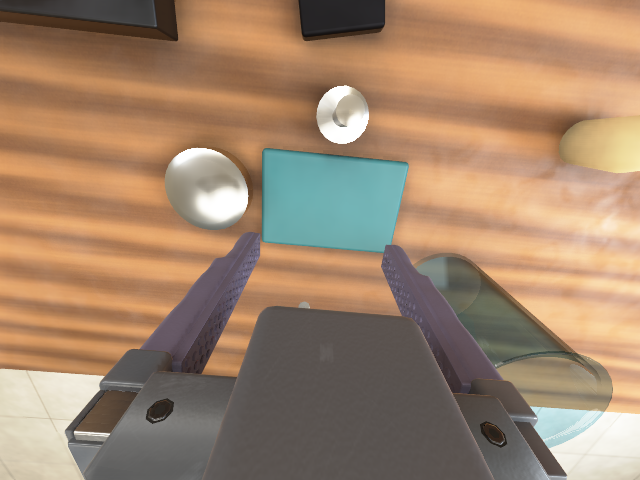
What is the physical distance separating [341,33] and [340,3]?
16mm

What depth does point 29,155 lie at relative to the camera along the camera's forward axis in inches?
9.02

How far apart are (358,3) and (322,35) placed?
0.098ft

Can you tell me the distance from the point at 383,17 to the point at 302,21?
57 millimetres

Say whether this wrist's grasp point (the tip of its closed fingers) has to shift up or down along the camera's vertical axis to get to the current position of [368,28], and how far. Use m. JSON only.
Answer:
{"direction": "up", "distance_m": 0.157}

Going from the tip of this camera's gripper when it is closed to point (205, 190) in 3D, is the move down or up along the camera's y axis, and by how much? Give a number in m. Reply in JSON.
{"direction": "up", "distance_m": 0.049}

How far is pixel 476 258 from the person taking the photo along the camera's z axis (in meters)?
0.27

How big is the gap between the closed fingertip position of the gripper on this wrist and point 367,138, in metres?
0.12

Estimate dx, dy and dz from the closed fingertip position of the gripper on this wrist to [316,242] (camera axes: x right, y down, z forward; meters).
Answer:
(-0.005, -0.004, 0.084)

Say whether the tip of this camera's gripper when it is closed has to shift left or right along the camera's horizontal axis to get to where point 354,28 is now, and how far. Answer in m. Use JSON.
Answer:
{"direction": "right", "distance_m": 0.023}

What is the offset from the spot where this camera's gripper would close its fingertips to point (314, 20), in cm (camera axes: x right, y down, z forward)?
(-0.5, -16.0, 1.0)

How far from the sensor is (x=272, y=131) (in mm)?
220

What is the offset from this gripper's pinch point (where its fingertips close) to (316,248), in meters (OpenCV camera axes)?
(-0.005, 0.002, 0.095)

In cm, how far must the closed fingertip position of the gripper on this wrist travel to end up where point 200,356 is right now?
9.8

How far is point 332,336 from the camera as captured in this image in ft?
0.14

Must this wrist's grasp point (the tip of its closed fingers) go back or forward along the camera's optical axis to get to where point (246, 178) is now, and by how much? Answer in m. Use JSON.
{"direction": "forward", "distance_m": 0.055}

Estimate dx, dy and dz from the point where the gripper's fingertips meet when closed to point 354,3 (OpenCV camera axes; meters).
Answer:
(0.022, -0.169, 0.006)

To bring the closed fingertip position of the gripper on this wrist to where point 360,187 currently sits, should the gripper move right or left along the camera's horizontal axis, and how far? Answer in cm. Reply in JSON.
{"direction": "right", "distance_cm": 3.5}

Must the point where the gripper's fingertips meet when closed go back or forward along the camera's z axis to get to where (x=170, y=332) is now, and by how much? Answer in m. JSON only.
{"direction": "back", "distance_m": 0.087}

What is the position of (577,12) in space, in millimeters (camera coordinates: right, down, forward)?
(188, -166, 187)
